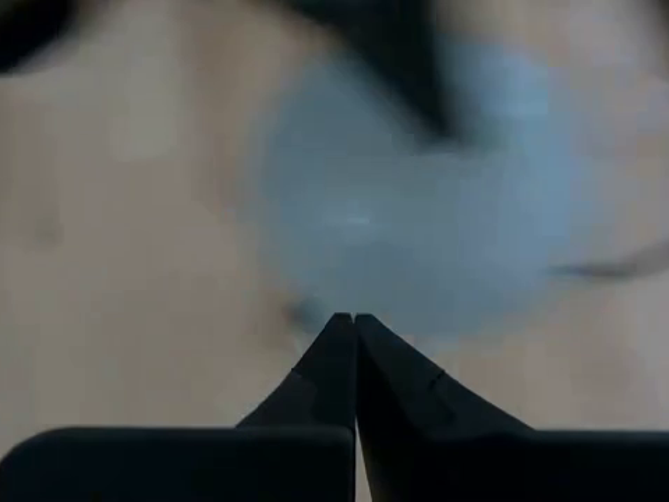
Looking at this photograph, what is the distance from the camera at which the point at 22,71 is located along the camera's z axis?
346 mm

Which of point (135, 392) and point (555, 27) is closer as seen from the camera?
point (135, 392)

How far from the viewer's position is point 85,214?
29.9cm

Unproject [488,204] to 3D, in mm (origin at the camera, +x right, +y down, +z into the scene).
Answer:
(100, -30, 302)

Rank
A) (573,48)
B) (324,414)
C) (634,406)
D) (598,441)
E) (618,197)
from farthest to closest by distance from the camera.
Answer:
1. (573,48)
2. (618,197)
3. (634,406)
4. (324,414)
5. (598,441)

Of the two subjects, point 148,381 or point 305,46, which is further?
point 305,46

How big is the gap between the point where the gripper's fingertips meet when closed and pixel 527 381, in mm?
190

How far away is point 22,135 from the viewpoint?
32.3cm

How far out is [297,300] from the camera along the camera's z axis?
277 millimetres

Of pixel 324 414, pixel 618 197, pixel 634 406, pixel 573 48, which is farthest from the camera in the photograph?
pixel 573 48

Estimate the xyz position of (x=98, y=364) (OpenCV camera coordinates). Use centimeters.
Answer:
(-14.1, 6.8, 26.1)

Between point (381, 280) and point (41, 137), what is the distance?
269mm

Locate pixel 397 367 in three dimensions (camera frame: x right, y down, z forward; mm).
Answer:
(11, 20, 77)

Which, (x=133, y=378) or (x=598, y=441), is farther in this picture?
(x=133, y=378)

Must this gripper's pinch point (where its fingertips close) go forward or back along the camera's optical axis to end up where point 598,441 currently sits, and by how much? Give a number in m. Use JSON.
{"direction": "back", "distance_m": 0.073}

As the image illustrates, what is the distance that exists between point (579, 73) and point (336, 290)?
245mm

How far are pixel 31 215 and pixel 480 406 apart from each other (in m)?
0.330

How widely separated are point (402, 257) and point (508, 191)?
0.085 metres

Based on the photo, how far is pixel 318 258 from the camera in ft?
0.944

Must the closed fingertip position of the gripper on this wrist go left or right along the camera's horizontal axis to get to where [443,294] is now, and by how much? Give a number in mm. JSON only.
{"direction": "right", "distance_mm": 61}

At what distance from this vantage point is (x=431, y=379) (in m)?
0.073

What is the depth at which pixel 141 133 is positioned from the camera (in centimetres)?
32.4

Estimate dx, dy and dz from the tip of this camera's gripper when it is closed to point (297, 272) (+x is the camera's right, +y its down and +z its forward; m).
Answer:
(-0.027, -0.005, 0.174)

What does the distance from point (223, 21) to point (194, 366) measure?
0.274 meters

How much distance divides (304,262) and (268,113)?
0.393ft

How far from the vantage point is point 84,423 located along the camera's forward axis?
0.248 meters

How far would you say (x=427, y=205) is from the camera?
0.992 ft
